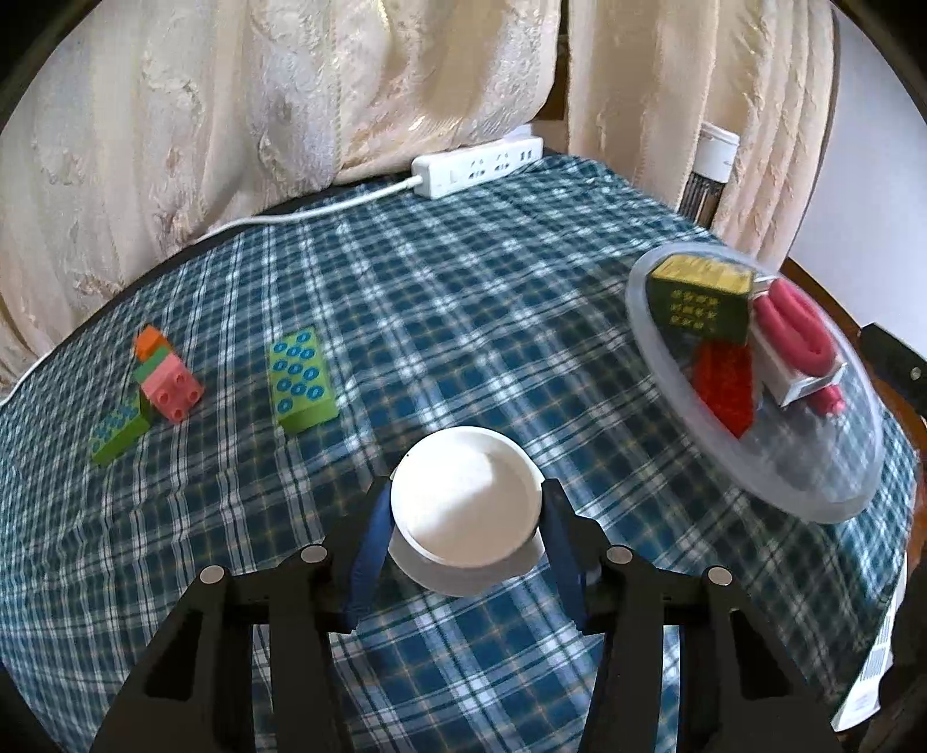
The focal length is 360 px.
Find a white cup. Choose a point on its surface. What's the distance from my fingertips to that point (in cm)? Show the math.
Where the fingertips would meet: at (463, 485), depth ≈ 13.1 cm
White cup: at (464, 490), depth ≈ 10.7 cm
Forward = object depth − fingertip depth = 10.7 − 13.1 = -2.4 cm
Right of the fingertips ≈ 0.0 cm
Down from the fingertips ≈ -0.5 cm
Distance = √(forward² + right² + down²) = √((-2.4)² + 0.0² + (-0.5)²) = 2.5 cm
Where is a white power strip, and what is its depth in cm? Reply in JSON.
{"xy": [445, 174], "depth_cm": 31.6}
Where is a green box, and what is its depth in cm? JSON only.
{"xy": [297, 372], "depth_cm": 17.3}
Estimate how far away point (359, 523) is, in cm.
9.1
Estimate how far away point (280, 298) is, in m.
0.24
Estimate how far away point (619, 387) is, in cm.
17.9
